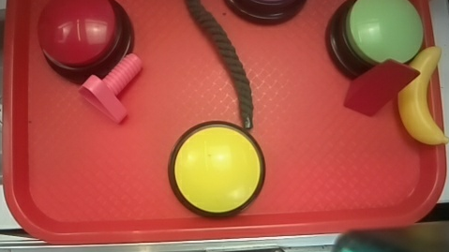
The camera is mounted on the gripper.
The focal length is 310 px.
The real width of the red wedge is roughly 3.4 cm.
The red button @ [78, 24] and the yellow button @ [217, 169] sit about 17.0 cm from each other.
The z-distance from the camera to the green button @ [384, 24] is 25.7 cm.
